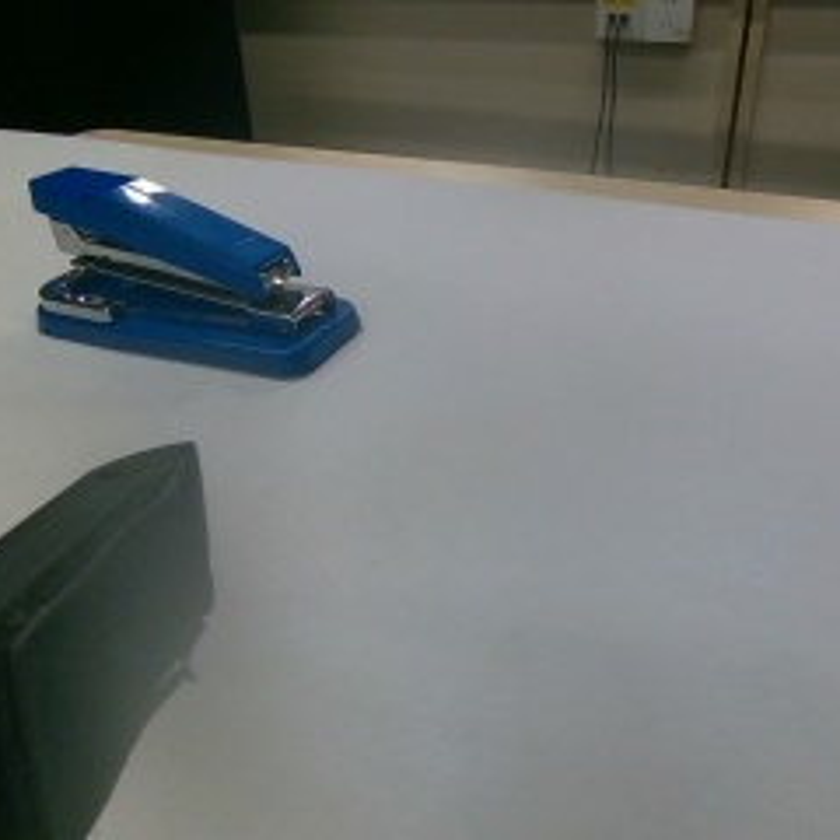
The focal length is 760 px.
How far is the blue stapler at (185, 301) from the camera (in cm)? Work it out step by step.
Real size ≈ 5.8 cm
Edge pixels: (176, 359), (202, 207)
Size in pixels = √((202 - 176)² + (359 - 207)²) = 154 px
Distance from the camera = focal length × real size / size in pixels = 760 × 5.8 / 154 = 28.6 cm
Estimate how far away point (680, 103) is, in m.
1.411
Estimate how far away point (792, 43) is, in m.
1.307
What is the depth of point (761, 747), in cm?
15.5
